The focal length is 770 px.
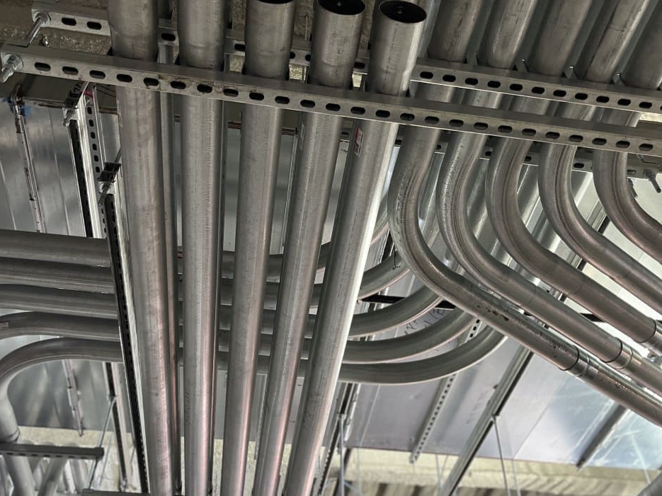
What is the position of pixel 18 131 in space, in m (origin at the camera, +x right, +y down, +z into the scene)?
(-0.89, -0.33, 2.19)

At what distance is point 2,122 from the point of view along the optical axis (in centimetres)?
221

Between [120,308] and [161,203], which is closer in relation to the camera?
[161,203]

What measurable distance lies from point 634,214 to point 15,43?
142 cm

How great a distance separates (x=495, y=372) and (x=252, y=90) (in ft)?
7.00

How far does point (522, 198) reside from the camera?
2.25 meters

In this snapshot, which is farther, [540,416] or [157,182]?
[540,416]

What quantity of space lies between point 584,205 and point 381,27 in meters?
1.39

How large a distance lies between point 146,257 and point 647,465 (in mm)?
3049

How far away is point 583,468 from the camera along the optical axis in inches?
156

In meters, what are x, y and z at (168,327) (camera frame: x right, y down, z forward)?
(-0.43, 0.21, 2.02)

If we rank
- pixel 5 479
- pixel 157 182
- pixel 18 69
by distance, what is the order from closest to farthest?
pixel 18 69 → pixel 157 182 → pixel 5 479

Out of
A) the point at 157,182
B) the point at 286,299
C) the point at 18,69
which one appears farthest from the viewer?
the point at 286,299

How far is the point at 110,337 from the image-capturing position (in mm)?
2457

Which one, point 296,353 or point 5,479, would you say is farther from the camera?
point 5,479

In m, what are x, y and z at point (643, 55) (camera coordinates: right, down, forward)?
(0.61, -0.38, 1.52)

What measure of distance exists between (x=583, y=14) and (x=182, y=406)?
6.11 ft

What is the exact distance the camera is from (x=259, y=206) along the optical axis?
5.45ft

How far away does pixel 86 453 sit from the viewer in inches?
110

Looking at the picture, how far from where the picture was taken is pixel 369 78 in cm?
145

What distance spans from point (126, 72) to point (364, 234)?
0.64 meters

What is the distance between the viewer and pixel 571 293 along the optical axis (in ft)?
6.63

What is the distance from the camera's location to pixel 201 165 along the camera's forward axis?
1.57 m
